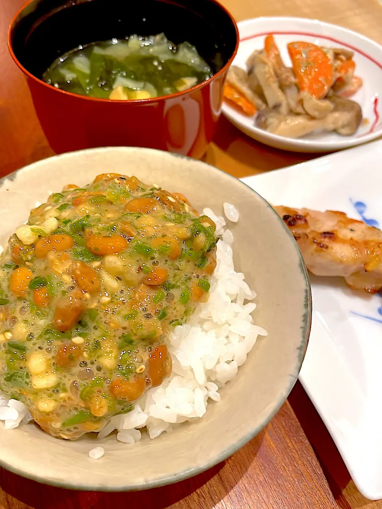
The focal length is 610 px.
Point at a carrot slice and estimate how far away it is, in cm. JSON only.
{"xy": [311, 68], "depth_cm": 33.8}
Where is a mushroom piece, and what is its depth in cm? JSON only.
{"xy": [303, 123], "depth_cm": 31.9}
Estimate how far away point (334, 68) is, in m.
0.341
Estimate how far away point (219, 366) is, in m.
0.221
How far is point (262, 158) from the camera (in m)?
0.315
